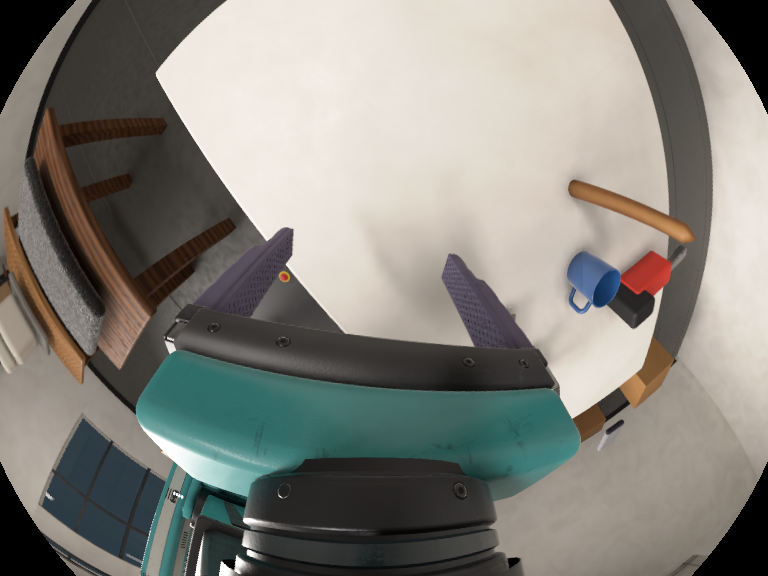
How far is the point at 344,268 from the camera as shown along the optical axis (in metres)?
0.43

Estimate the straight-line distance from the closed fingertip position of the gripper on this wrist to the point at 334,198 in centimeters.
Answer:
21.0

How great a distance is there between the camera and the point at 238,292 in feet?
0.35

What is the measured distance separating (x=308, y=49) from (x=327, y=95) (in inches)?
3.59

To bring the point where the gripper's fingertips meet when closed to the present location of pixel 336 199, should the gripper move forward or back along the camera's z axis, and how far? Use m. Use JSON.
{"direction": "forward", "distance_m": 0.168}

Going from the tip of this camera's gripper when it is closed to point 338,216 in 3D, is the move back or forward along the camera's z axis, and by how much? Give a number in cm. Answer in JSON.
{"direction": "forward", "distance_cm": 18.1}

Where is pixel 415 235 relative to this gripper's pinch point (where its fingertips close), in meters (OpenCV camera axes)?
(0.063, -0.057, 0.202)

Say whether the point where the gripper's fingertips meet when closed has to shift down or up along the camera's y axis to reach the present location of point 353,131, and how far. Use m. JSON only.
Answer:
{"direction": "up", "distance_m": 0.201}

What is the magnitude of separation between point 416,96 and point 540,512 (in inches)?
187.80

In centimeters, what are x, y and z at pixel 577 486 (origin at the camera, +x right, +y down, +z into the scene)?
(294.5, 302.1, 219.3)

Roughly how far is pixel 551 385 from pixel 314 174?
1.267 ft

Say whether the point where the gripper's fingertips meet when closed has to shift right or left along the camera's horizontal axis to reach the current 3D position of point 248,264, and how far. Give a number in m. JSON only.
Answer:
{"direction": "left", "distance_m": 0.063}

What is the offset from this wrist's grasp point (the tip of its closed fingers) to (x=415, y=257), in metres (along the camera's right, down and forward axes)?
(0.065, -0.023, 0.221)

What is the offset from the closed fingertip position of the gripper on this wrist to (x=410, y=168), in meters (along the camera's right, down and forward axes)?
(0.051, -0.152, 0.148)

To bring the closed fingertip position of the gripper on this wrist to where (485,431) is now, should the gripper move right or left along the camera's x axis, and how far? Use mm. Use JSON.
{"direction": "right", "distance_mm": 37}

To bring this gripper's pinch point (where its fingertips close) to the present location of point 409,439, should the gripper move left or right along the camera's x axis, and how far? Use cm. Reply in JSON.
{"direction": "right", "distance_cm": 1.7}

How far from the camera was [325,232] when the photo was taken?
399 mm

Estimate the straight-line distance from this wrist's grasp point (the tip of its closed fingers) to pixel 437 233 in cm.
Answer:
23.3

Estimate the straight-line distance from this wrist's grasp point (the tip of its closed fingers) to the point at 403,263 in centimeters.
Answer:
23.1

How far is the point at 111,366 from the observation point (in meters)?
1.74
